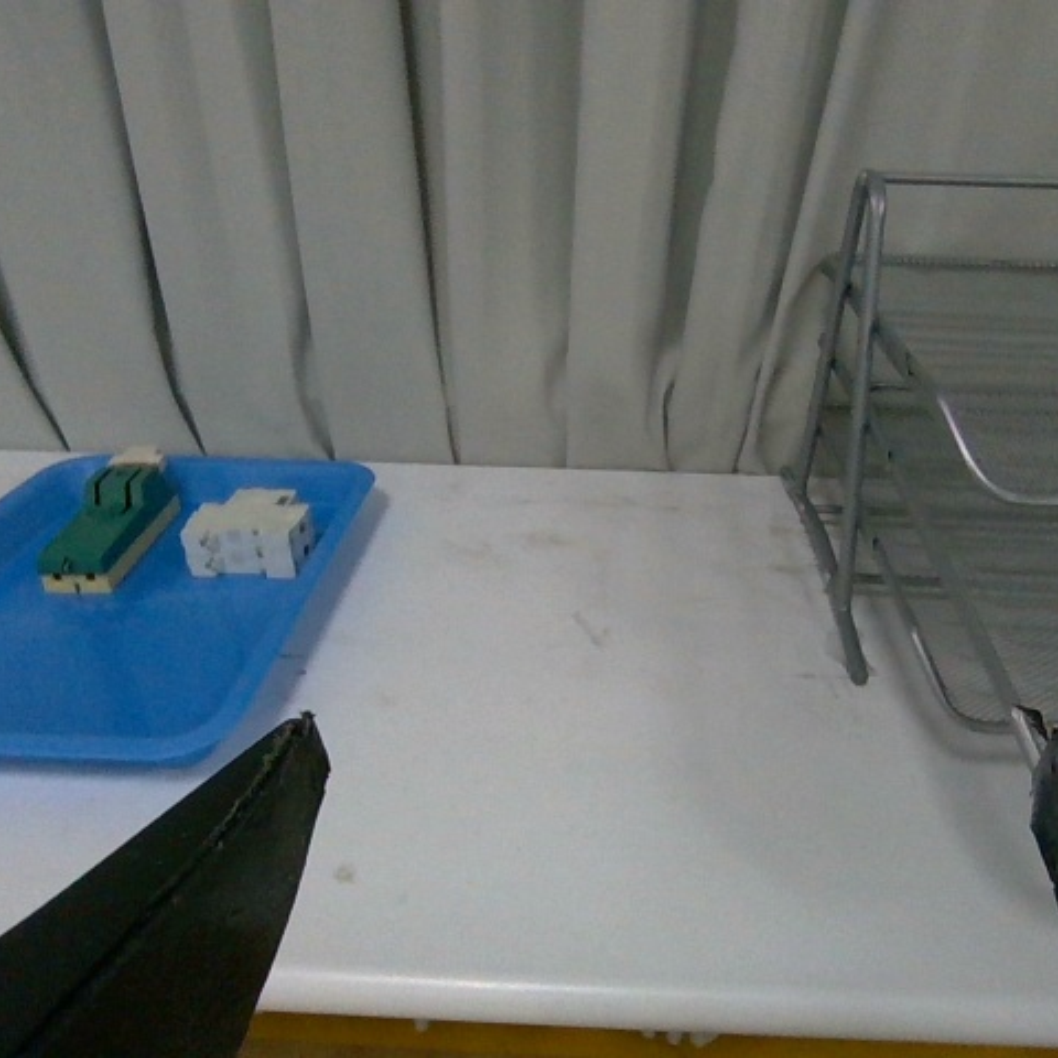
Operator: In three-dimensional space, how far apart are the white component near <258, 530> and the blue tray near <7, 671> (cm)? Format: JSON
Robot: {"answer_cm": 16.4}
Operator: Looking at the picture, what's the actual width of the white component near <258, 530> (cm)? Format: JSON
Robot: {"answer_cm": 8.3}
